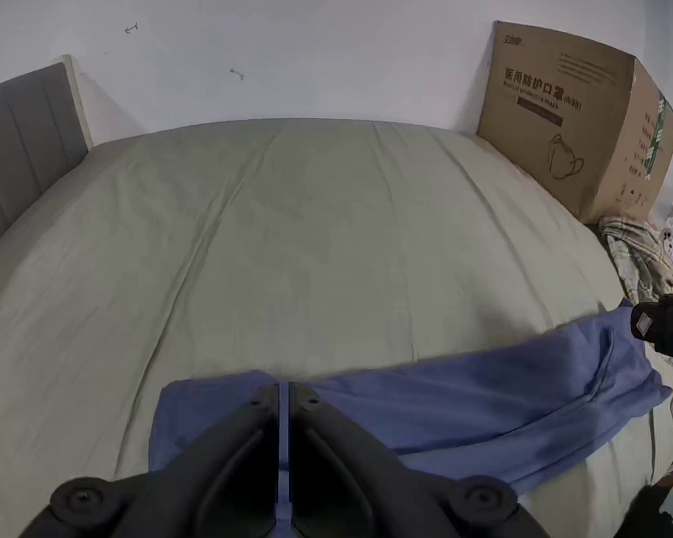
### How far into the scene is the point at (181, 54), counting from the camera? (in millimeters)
The camera is 624 mm from the point at (181, 54).

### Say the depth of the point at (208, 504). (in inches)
The camera is 1.7 in from the point at (208, 504).

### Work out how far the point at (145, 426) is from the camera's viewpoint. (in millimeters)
178 mm or so.

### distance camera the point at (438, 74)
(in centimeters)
83.9 cm, roughly.

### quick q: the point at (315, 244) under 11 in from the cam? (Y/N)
N

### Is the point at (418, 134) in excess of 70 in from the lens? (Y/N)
N

